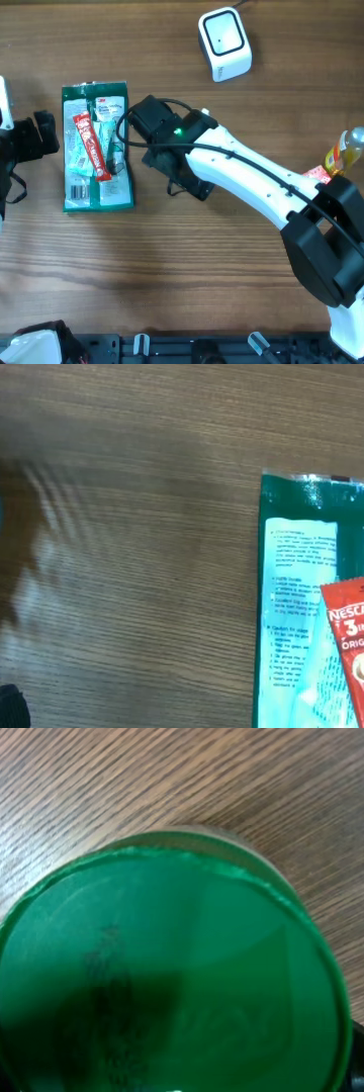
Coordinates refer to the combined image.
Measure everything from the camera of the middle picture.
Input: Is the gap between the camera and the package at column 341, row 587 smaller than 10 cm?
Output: no
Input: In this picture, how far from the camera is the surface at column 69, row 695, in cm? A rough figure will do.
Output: approximately 26 cm
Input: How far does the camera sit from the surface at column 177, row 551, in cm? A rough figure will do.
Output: approximately 29 cm
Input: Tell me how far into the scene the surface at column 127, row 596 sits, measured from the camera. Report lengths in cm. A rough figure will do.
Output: approximately 28 cm
